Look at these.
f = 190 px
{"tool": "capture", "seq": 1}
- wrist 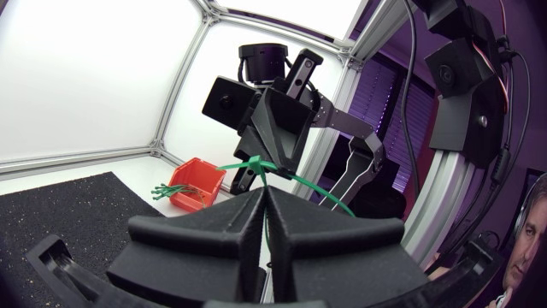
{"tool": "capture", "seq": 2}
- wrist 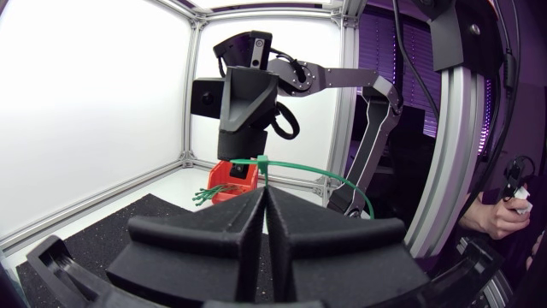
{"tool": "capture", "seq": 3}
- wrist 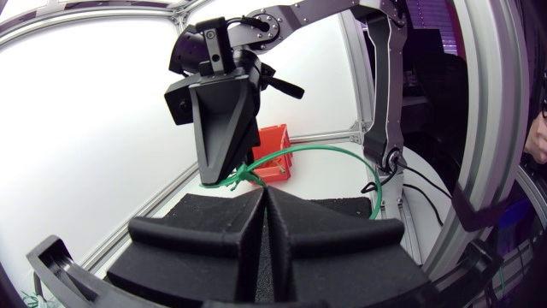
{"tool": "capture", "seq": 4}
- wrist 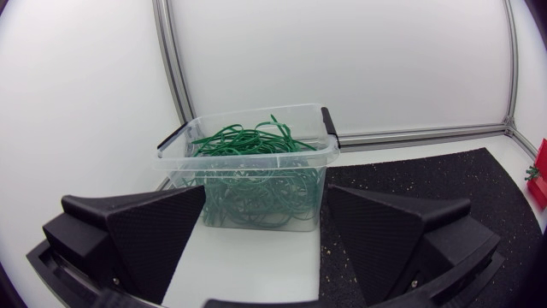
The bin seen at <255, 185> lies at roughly 25.9 centimeters from the camera.
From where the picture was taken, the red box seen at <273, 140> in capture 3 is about 74.4 centimeters away.
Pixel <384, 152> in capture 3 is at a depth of 29.9 centimeters.
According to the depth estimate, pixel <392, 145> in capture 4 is 47.4 centimeters from the camera.
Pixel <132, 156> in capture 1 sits 71.1 centimeters from the camera.
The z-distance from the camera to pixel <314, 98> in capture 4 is 50.2 centimeters.
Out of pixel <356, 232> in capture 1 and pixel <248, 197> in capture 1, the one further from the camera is pixel <248, 197> in capture 1.
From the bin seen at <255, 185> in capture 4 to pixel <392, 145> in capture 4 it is 43.9 centimeters.
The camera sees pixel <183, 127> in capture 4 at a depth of 37.1 centimeters.
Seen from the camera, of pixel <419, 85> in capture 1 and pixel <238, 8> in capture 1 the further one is pixel <419, 85> in capture 1.
